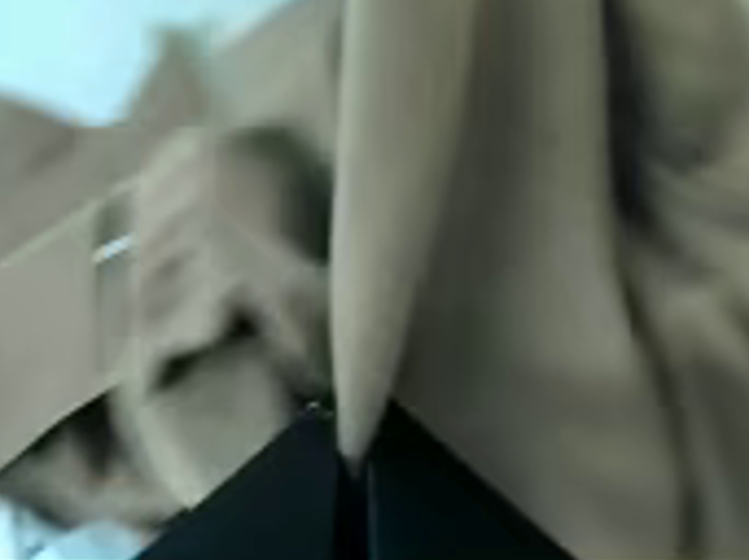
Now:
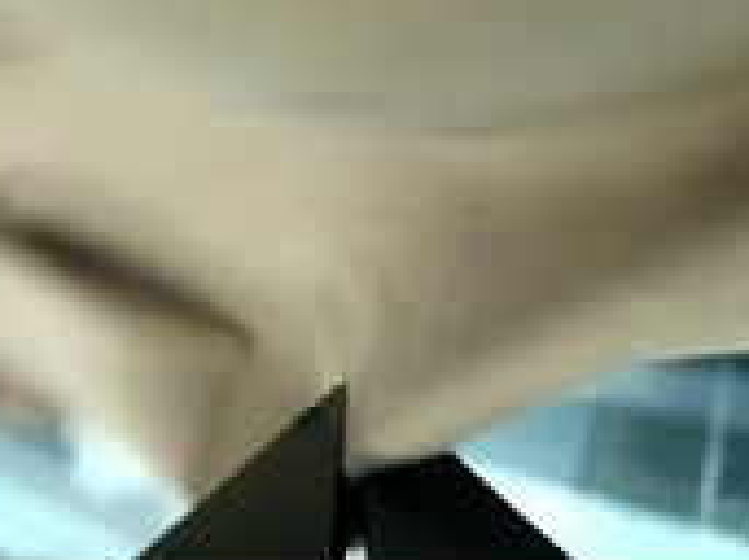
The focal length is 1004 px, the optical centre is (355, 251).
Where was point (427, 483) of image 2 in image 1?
on the gripper
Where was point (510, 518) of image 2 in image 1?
on the gripper
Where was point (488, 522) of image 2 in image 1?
on the gripper
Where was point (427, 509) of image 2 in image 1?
on the gripper
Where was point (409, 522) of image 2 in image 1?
on the gripper
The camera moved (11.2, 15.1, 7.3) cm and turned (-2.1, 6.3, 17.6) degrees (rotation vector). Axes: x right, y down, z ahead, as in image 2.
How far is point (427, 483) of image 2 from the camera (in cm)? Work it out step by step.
Match in image 1: it moves with the camera, so can't triangulate
Depth by eye ≈ 14.8 cm
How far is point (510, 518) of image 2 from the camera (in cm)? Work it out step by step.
Match in image 1: it moves with the camera, so can't triangulate
Depth by eye ≈ 13.7 cm
